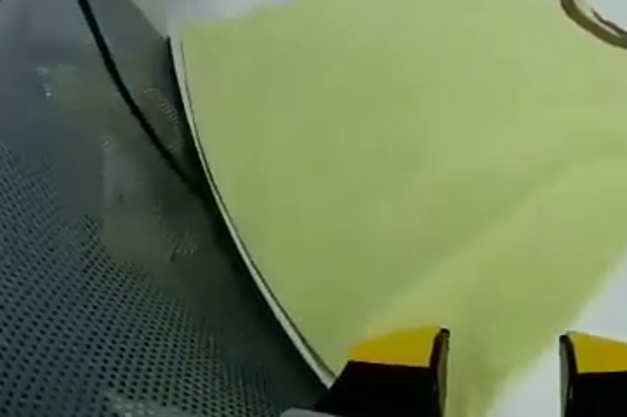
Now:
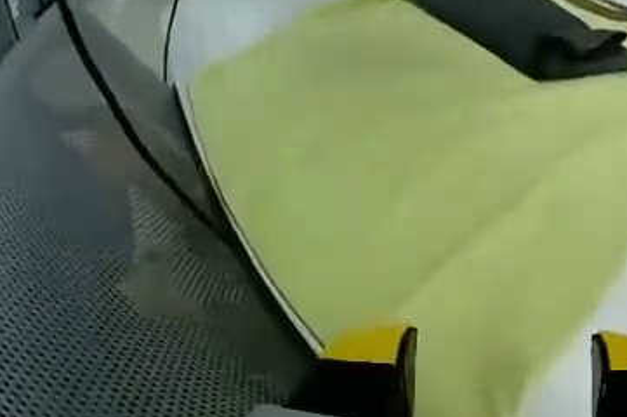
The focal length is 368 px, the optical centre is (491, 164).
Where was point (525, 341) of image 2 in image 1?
[493, 351]
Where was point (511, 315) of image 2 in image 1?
[481, 327]
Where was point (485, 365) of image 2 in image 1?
[456, 372]
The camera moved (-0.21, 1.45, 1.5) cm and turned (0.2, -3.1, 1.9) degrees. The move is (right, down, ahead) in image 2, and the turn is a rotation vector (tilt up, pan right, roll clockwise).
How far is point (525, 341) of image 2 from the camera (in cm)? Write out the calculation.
Match in image 1: (493, 351)
Lens distortion: too large to triangulate
Depth ≈ 15.3 cm
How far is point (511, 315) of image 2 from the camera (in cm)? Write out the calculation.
Match in image 1: (481, 327)
Lens distortion: too large to triangulate
Depth ≈ 16.1 cm
